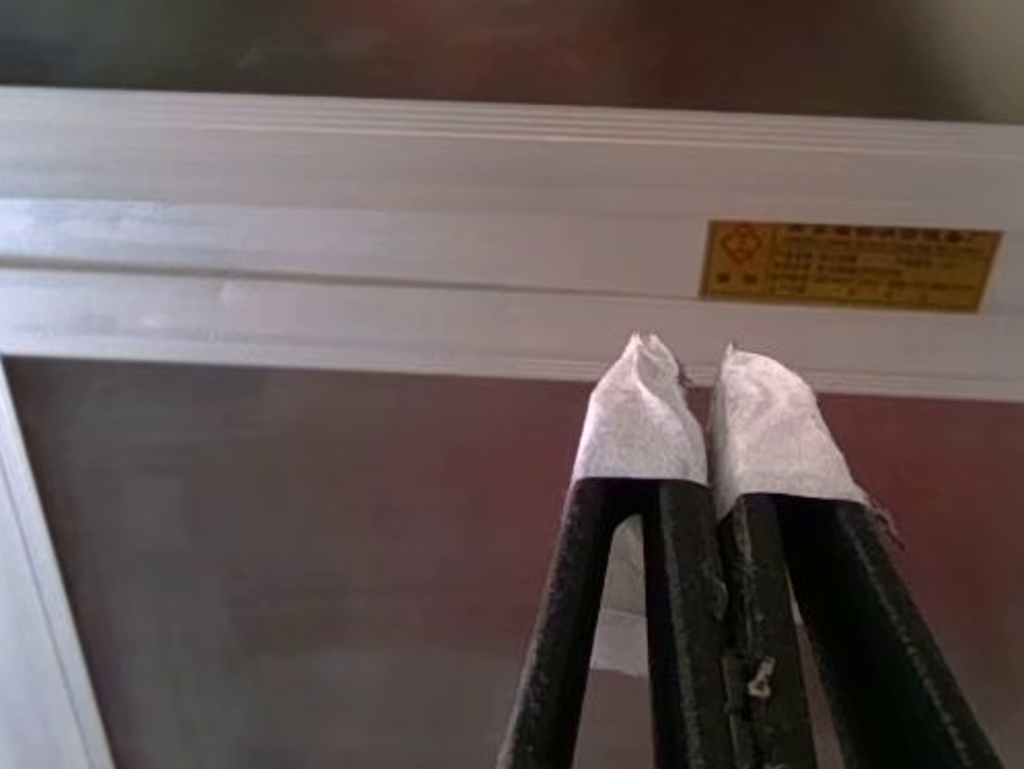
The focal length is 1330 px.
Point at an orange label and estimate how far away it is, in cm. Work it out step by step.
Position in the image: (850, 264)
Edge pixels: (704, 262), (990, 272)
Size in pixels = sqrt((990 - 704)**2 + (272 - 262)**2) = 286 px
Actual size ~ 8.6 cm
Depth = focal length * actual size / size in pixels = 1330 * 8.6 / 286 = 40.0 cm
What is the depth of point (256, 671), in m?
0.526
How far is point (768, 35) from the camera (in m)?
0.359
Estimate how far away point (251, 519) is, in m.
0.470
